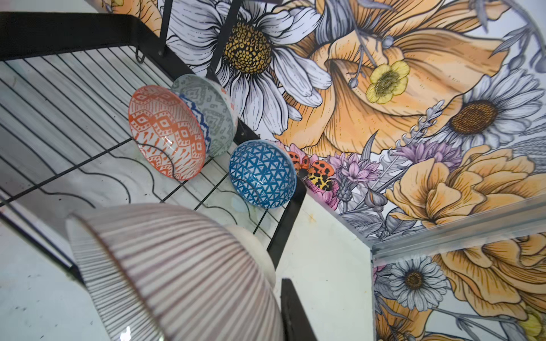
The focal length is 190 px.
* **depth at pixel (211, 205):** 28.7 centimetres
* **the pink-striped bowl at pixel (177, 266) compared to pixel (376, 309), nearer:** the pink-striped bowl at pixel (177, 266)
* **camera depth of pixel (126, 79):** 31.3 centimetres
